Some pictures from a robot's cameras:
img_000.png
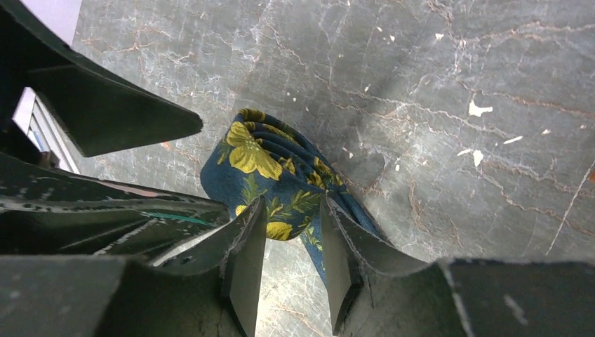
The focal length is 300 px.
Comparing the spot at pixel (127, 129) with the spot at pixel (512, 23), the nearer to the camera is the spot at pixel (512, 23).
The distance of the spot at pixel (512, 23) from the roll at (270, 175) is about 14.2 centimetres.
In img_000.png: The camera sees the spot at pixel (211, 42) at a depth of 27.3 centimetres.
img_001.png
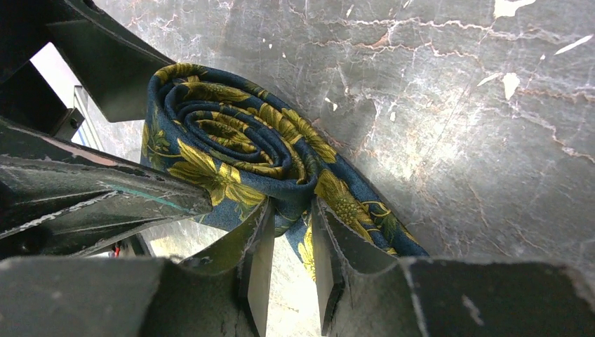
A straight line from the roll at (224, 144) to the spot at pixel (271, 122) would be 3.2 centimetres long.
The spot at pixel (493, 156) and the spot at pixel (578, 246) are 3.5 centimetres apart.
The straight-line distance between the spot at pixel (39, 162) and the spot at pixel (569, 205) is 16.8 centimetres.
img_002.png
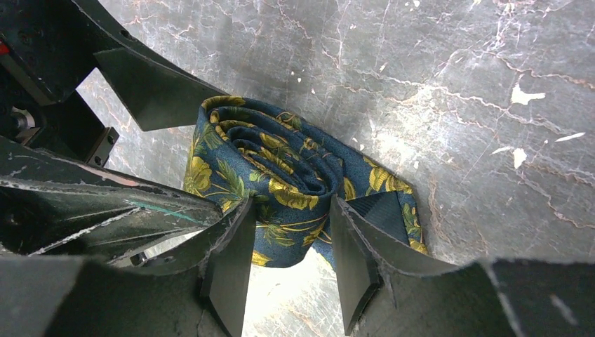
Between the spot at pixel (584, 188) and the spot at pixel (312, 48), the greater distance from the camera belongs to the spot at pixel (312, 48).
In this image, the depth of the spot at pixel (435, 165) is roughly 14.7 centimetres.
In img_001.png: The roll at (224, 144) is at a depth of 13.7 centimetres.
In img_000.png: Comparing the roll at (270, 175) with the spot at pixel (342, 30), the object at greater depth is the spot at pixel (342, 30).
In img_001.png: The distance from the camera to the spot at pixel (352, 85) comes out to 14.2 centimetres.
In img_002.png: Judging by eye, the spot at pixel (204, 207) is 13.9 centimetres from the camera.
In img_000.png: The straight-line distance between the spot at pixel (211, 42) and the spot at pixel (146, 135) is 12.1 centimetres.
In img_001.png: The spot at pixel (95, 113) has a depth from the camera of 48.0 centimetres.
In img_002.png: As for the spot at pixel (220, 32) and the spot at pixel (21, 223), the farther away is the spot at pixel (220, 32).
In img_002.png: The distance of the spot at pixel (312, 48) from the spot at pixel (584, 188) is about 14.6 centimetres.
